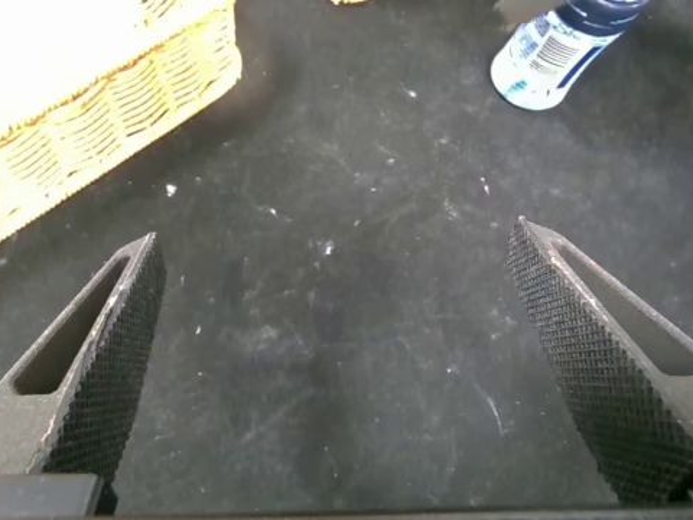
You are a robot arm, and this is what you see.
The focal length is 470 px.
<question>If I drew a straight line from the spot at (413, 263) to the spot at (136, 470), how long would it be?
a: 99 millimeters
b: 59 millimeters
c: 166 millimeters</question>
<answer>c</answer>
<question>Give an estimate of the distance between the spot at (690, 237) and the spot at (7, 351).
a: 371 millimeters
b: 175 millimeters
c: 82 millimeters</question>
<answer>a</answer>
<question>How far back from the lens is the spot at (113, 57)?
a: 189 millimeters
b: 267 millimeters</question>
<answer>a</answer>
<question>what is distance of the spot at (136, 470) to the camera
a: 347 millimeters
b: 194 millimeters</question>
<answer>b</answer>
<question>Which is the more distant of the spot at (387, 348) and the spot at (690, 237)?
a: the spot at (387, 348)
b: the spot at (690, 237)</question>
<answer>b</answer>
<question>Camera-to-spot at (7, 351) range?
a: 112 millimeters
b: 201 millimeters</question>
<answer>b</answer>
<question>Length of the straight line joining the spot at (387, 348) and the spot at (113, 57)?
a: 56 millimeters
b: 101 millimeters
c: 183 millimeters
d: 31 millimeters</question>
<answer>c</answer>
